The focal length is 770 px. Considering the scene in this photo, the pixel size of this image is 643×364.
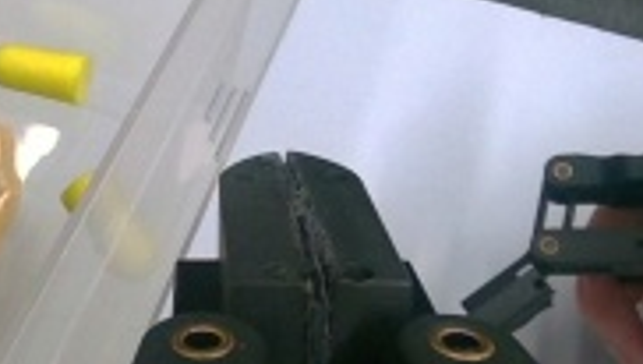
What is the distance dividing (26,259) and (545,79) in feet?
0.847

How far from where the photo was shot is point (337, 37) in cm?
38.1

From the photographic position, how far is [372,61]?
0.376 meters

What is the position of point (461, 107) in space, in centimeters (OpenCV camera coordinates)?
(6.4, -3.5, 37.1)

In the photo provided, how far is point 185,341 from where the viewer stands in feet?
0.239

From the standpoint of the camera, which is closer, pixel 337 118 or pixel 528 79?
pixel 337 118

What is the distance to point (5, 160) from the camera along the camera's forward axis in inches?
10.16

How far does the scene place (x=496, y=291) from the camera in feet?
0.728

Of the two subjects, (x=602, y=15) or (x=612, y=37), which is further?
(x=602, y=15)

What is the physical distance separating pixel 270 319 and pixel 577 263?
0.157 m

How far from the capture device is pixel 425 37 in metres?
0.392

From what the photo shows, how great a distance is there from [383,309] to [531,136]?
30.0 cm

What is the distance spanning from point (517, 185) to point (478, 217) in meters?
0.027

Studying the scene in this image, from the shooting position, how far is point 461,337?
0.251 ft

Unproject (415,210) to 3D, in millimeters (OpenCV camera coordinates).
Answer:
(38, 12, 334)

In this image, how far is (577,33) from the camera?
413mm

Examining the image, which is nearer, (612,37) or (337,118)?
(337,118)
